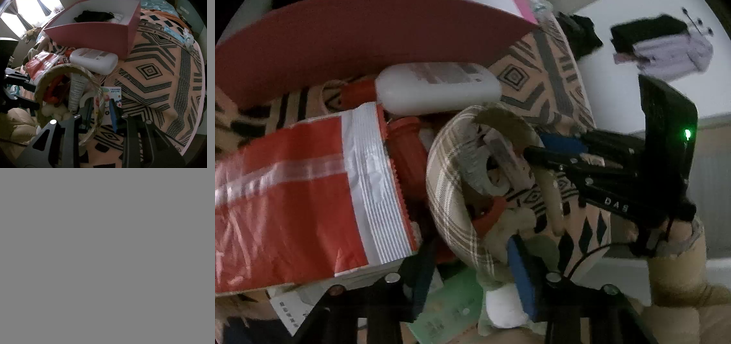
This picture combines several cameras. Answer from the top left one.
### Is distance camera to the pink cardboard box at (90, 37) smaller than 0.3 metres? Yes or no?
Yes

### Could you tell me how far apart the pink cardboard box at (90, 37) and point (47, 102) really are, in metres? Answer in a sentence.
Measured in 3D, the distance from the pink cardboard box at (90, 37) to point (47, 102) is 0.158 metres.

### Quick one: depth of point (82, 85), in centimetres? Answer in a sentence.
Point (82, 85) lies at roughly 15.5 centimetres from the camera.

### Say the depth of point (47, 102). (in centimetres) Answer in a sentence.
Measured from the camera, point (47, 102) is 12.4 centimetres away.

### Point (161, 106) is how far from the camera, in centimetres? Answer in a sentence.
Seen from the camera, point (161, 106) lies at a depth of 11.8 centimetres.

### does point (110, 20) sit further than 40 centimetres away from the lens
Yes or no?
No

